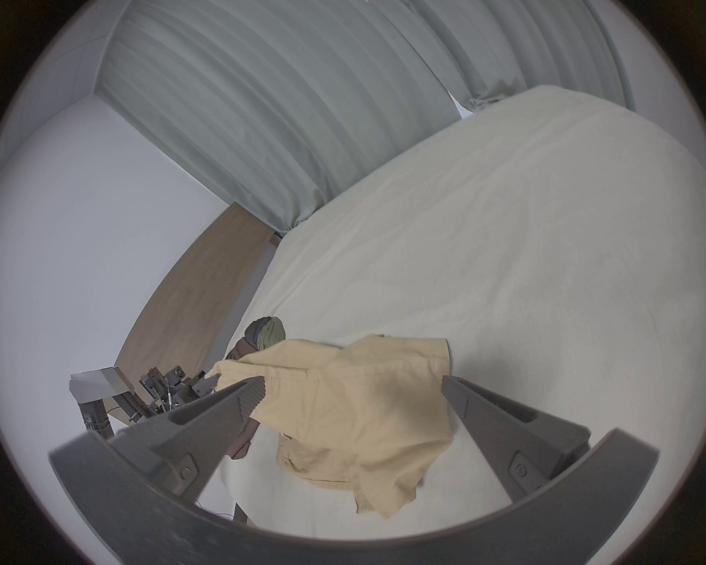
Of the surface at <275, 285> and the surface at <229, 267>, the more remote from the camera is the surface at <229, 267>.
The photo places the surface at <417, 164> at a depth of 657 millimeters.
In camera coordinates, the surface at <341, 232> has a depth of 716 millimeters.
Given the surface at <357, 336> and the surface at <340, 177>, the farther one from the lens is the surface at <340, 177>.
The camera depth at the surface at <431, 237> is 378 millimeters.
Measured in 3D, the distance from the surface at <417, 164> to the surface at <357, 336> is 686 millimeters.
